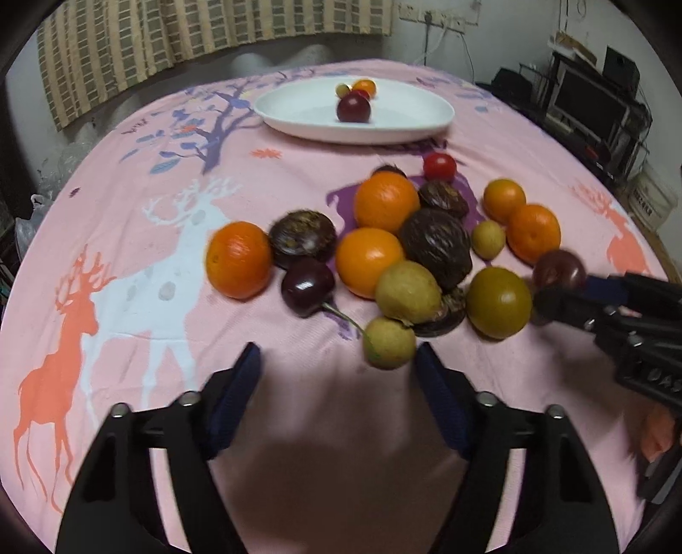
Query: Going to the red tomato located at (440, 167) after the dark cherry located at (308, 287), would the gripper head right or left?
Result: right
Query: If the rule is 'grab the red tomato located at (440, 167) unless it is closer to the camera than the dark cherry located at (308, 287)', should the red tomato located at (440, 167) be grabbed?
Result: yes
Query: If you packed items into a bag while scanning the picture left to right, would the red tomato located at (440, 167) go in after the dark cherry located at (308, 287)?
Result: yes
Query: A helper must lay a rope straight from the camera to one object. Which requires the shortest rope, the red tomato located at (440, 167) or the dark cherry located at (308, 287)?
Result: the dark cherry
